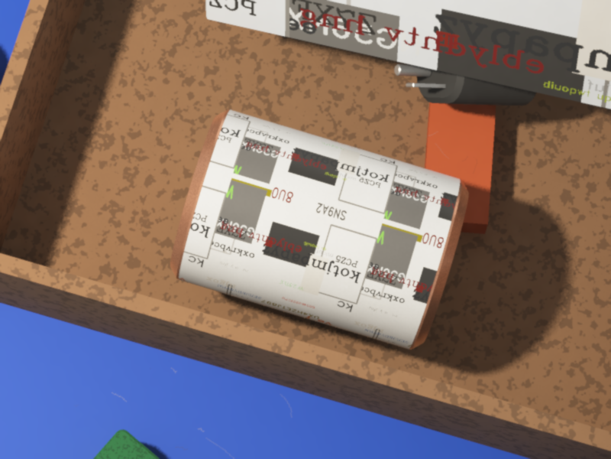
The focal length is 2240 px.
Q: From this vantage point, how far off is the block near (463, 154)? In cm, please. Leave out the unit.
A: 97.7
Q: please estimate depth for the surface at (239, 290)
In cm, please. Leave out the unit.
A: 92.1
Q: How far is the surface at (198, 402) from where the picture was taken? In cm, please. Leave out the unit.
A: 97.2
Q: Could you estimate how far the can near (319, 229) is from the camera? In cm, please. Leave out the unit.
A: 90.0
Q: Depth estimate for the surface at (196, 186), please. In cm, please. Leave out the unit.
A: 90.2
